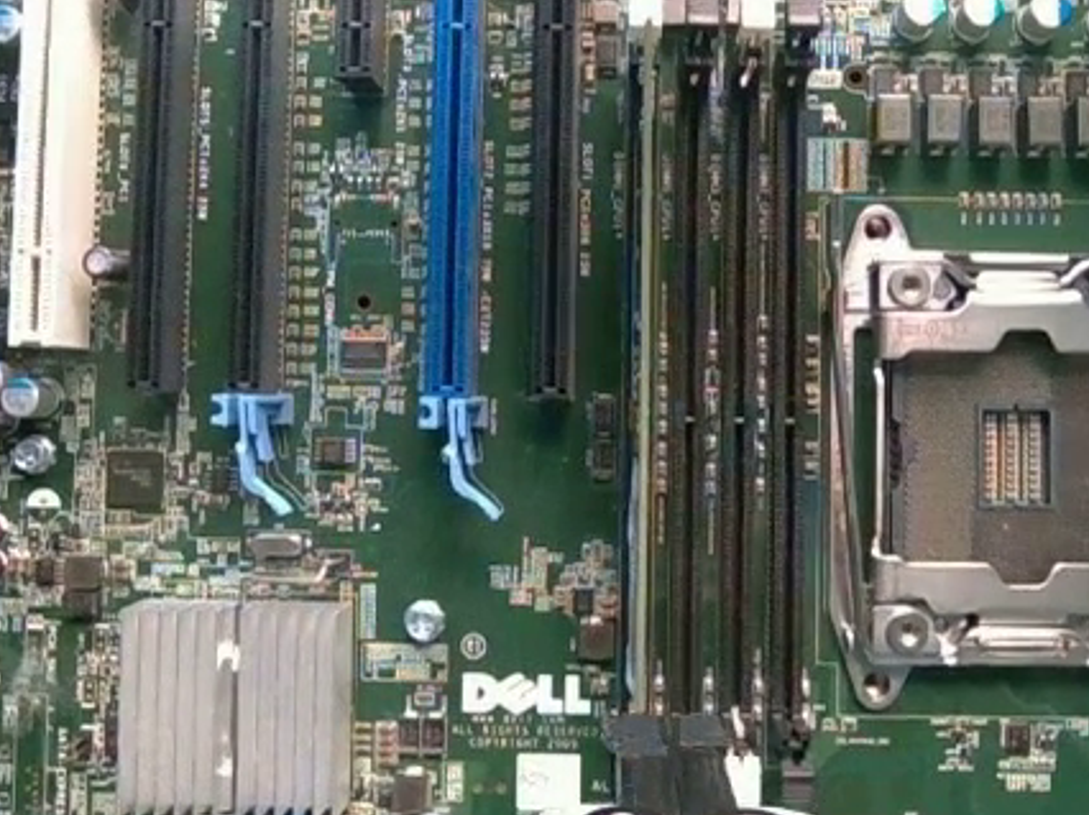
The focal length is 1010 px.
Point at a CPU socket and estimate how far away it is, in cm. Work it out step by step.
Pixel: (1021, 481)
Opposite edges: (1026, 664), (1029, 253)
Span in pixels = sqrt((1029 - 1026)**2 + (664 - 253)**2) = 411 px
Physical span ~ 8.4 cm
Distance from the camera = focal length * physical span / span in pixels = 1010 * 8.4 / 411 = 20.6 cm
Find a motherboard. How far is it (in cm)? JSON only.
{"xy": [579, 269], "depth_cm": 21.2}
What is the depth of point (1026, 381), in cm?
20.8
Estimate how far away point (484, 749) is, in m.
0.207
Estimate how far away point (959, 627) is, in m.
0.204
